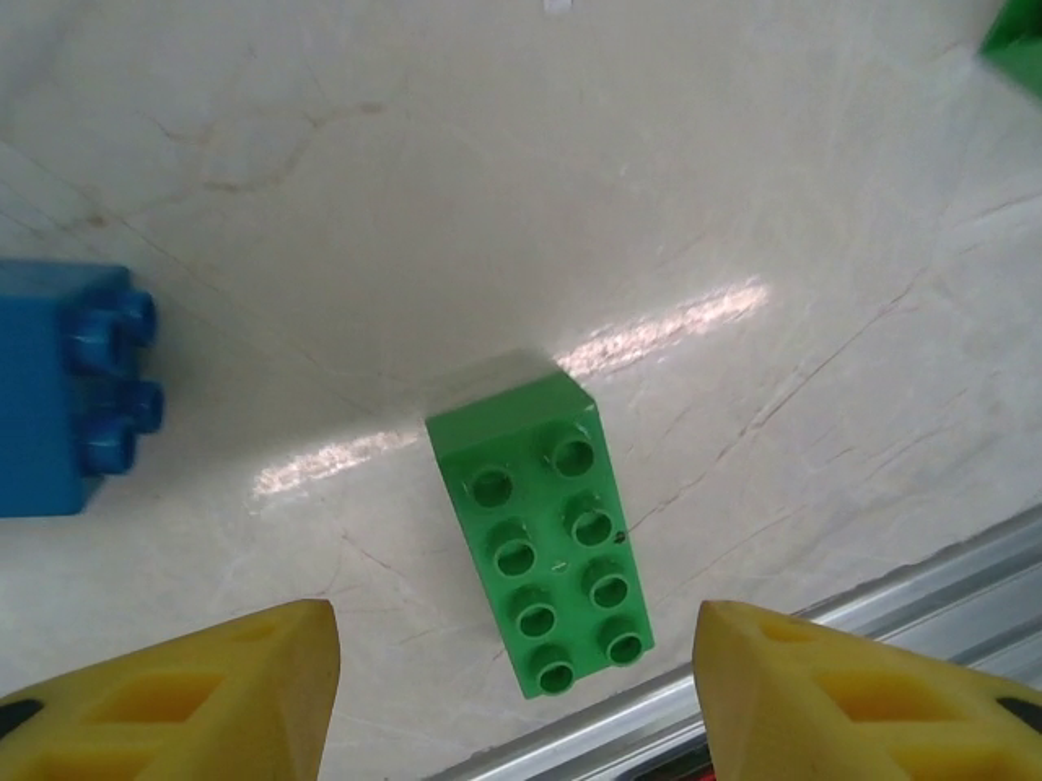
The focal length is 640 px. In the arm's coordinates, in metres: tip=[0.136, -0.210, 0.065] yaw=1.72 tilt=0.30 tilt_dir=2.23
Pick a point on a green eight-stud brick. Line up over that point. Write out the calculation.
Green eight-stud brick: at (542, 545)
Spot straight below the gripper: (472, 530)
Gap right in the picture: about 0.014 m
Gap up in the picture: about -0.006 m
Picture right, in the arm's axes = (cos(yaw), sin(yaw)) = (cos(1.72), sin(1.72)) = (-0.149, 0.989)
Picture up, in the arm's axes = (-sin(yaw), cos(yaw)) = (-0.989, -0.149)
Move = gap right * picture right + gap up * picture up = 0.014 * (-0.149, 0.989) + (-0.006) * (-0.989, -0.149) = (0.004, 0.015) m
Goal = tip + move = (0.136, -0.210) + (0.004, 0.015) = (0.140, -0.195) m
Distance to move = sqrt(0.004^2 + 0.015^2) = 0.016 m
Lined up before the move (within 0.02 m)? 0.016 < 0.02, so yes
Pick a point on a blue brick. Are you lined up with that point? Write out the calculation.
Blue brick: at (65, 391)
Spot straight below the gripper: (472, 530)
Gap right in the picture: about -0.058 m
Gap up in the picture: about 0.036 m
Picture right, in the arm's axes = (cos(yaw), sin(yaw)) = (cos(1.72), sin(1.72)) = (-0.149, 0.989)
Picture up, in the arm's axes = (-sin(yaw), cos(yaw)) = (-0.989, -0.149)
Move = gap right * picture right + gap up * picture up = -0.058 * (-0.149, 0.989) + 0.036 * (-0.989, -0.149) = (-0.027, -0.063) m
Goal = tip + move = (0.136, -0.210) + (-0.027, -0.063) = (0.109, -0.273) m
Distance to move = sqrt((-0.027)^2 + (-0.063)^2) = 0.069 m
Lined up (within 0.02 m)? 0.069 >= 0.02, so no
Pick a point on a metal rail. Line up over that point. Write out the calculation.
Metal rail: at (912, 610)
Spot straight below the gripper: (472, 530)
Gap right in the picture: about 0.134 m
Gap up in the picture: about -0.058 m
Picture right, in the arm's axes = (cos(yaw), sin(yaw)) = (cos(1.72), sin(1.72)) = (-0.149, 0.989)
Picture up, in the arm's axes = (-sin(yaw), cos(yaw)) = (-0.989, -0.149)
Move = gap right * picture right + gap up * picture up = 0.134 * (-0.149, 0.989) + (-0.058) * (-0.989, -0.149) = (0.037, 0.141) m
Goal = tip + move = (0.136, -0.210) + (0.037, 0.141) = (0.173, -0.069) m
Distance to move = sqrt(0.037^2 + 0.141^2) = 0.146 m
Lined up before the move (within 0.02 m)? 0.146 >= 0.02, so no
